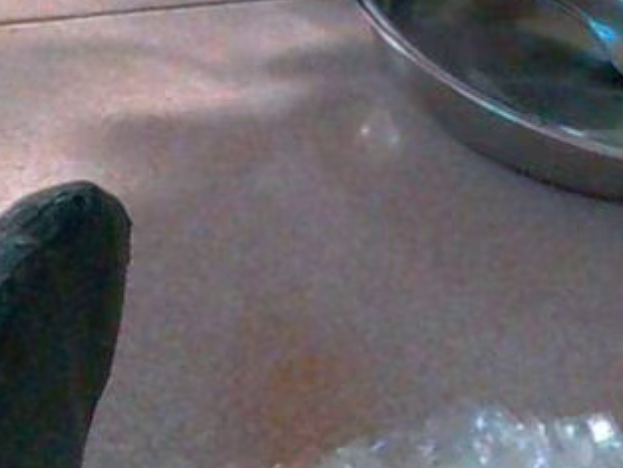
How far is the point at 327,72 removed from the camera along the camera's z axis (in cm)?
25.0

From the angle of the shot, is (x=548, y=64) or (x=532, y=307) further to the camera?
(x=548, y=64)

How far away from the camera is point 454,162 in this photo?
228 millimetres

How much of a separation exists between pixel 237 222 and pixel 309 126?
0.044m

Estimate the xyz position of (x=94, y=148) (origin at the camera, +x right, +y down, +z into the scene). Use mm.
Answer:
(-58, -24, 216)

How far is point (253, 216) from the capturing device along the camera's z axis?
205 millimetres

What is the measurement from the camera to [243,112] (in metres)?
0.233

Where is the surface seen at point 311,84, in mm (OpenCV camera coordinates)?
(0, -47, 245)

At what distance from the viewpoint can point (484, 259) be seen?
0.203 meters

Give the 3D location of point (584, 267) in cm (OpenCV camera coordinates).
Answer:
(7.1, 0.9, 20.5)

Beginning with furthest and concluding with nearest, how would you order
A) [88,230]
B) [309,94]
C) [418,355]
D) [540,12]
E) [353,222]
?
[540,12]
[309,94]
[353,222]
[418,355]
[88,230]

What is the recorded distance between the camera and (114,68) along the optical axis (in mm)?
239

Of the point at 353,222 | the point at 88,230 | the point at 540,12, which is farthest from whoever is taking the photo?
the point at 540,12

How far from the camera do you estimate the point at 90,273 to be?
87mm

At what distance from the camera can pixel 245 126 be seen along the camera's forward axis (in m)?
0.229

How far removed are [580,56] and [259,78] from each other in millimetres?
114

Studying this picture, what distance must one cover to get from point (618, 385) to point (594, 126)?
0.318 ft

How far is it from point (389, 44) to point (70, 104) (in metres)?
0.091

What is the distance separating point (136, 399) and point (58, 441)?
0.295 ft

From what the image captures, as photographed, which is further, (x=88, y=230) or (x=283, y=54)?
(x=283, y=54)

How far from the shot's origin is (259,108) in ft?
0.771

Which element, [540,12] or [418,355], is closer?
[418,355]

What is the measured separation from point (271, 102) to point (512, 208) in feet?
0.254
